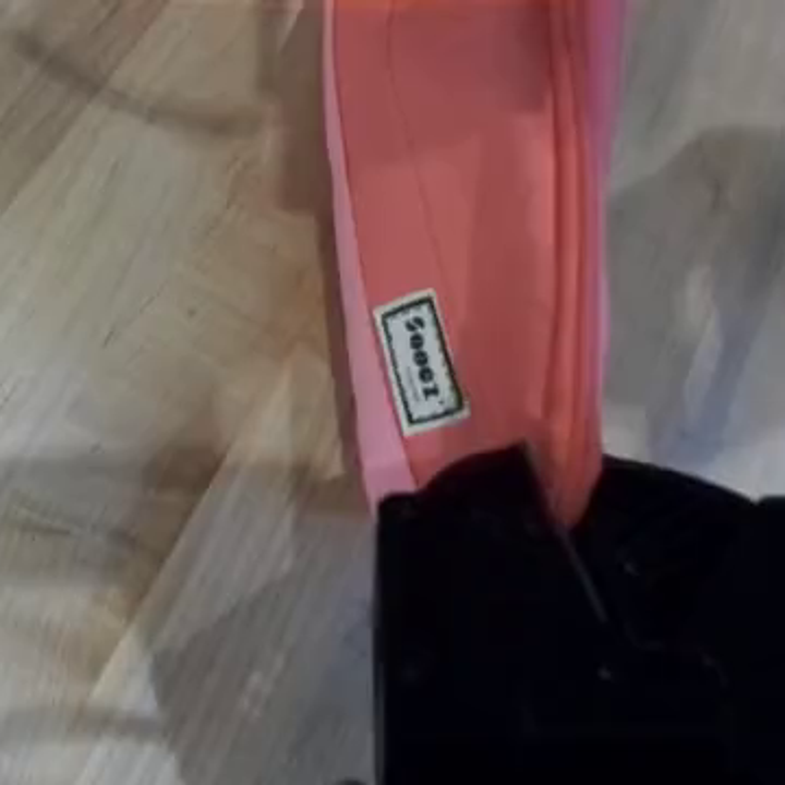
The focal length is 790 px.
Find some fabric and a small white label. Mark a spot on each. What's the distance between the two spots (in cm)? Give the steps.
Fabric: pixel (469, 79), depth ≈ 19.6 cm
Small white label: pixel (432, 404), depth ≈ 22.0 cm
Difference across the image ≈ 8.0 cm
Depth difference = 22.0 - 19.6 = 2.4 cm
Total distance = sqrt(difference across the image^2 + depth difference^2) = sqrt(8.0^2 + 2.4^2) = 8.4 cm
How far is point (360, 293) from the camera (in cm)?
22.0
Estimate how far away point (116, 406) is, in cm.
23.1
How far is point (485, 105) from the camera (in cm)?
19.3
